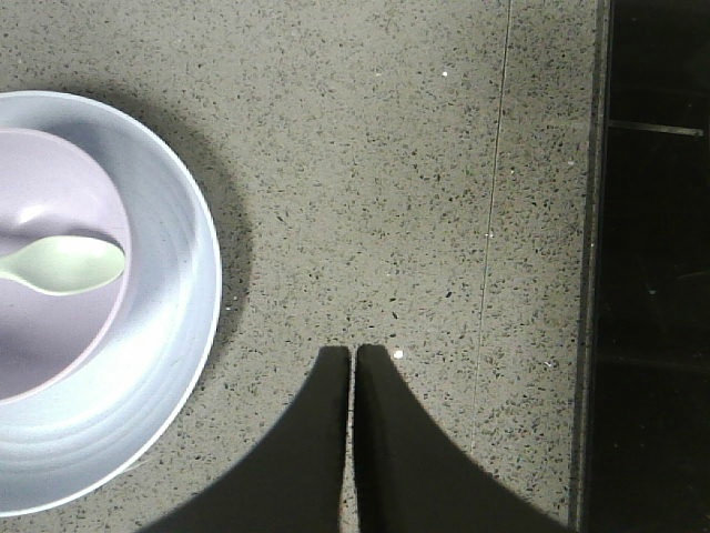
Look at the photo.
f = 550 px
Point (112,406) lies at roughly two hundred ninety-eight millimetres from the camera.
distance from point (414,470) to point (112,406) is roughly two hundred seventy-two millimetres
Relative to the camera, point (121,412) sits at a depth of two hundred ninety-five millimetres.
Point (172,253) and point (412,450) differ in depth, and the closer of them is point (412,450).
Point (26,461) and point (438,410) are two hundred twenty-one millimetres apart.
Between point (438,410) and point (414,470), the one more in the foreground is point (414,470).
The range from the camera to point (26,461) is two hundred ninety-one millimetres.
